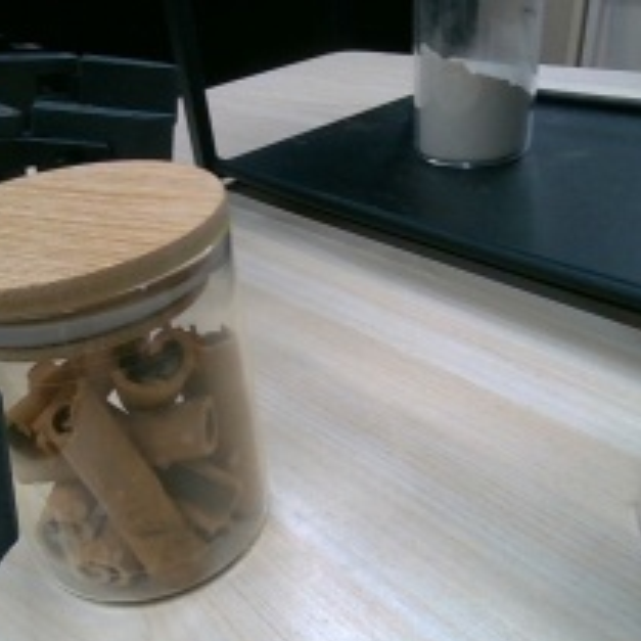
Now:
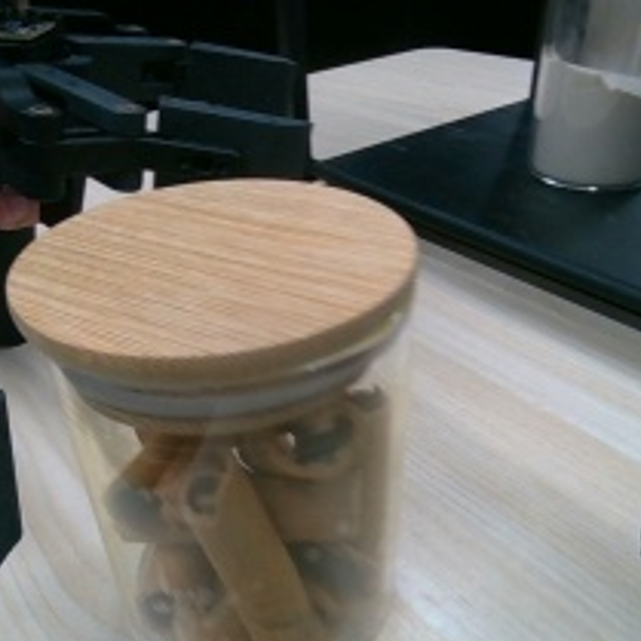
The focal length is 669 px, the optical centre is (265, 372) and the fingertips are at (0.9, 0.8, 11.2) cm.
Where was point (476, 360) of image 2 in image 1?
[356, 319]
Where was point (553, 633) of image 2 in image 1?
[402, 531]
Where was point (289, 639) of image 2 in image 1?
[162, 547]
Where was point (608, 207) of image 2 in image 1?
[484, 180]
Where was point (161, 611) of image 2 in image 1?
[54, 539]
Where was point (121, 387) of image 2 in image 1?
out of view
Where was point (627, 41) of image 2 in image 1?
[483, 31]
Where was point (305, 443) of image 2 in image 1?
[145, 367]
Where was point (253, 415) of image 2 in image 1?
[89, 339]
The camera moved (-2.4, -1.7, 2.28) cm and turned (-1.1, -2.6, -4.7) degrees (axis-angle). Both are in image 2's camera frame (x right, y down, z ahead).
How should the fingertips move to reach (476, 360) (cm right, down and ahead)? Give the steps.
In image 1: (356, 319)
Lens distortion: small
With the camera's turn undone = (356, 319) rotated by (1.1, 2.6, 4.7) degrees = (392, 315)
Disparity in x = 392 - 476 = -84 px
Pixels from centre = 392 - 265 = 127 px
Depth = (focal length * move right - pixels from centre * move ahead) / disparity = (669 * (-2.4) - 127 * 2.28) / (-84) = (-1605.6 - 289.56) / (-84) = -1895.16 / (-84) = 22.6 cm
Right of the camera = (x - centre x) * depth / focal length = (476 - 265) * 22.6 / 669 = 7.1 cm
Down from the camera = (y - centre y) * depth / focal length = (360 - 372) * 22.6 / 669 = -0.4 cm
Offset = (right, down, depth) - fingertips = (7.1, -0.4, 22.6) - (0.9, 0.8, 11.2) = (6.2, -1.2, 11.4) cm
Is that point where the fingertips would close? no
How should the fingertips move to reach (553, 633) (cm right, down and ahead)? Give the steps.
In image 1: (402, 531)
Lens distortion: small
With the camera's turn undone = (402, 531) rotated by (1.1, 2.6, 4.7) degrees = (420, 531)
Disparity in x = 420 - 553 = -133 px
Pixels from centre = 420 - 265 = 155 px
Depth = (focal length * move right - pixels from centre * move ahead) / disparity = (669 * (-2.4) - 155 * 2.28) / (-133) = (-1605.6 - 353.4) / (-133) = -1959 / (-133) = 14.7 cm
Right of the camera = (x - centre x) * depth / focal length = (553 - 265) * 14.7 / 669 = 6.3 cm
Down from the camera = (y - centre y) * depth / focal length = (633 - 372) * 14.7 / 669 = 5.7 cm
Offset = (right, down, depth) - fingertips = (6.3, 5.7, 14.7) - (0.9, 0.8, 11.2) = (5.4, 4.9, 3.5) cm
Is that point where the fingertips would close? no
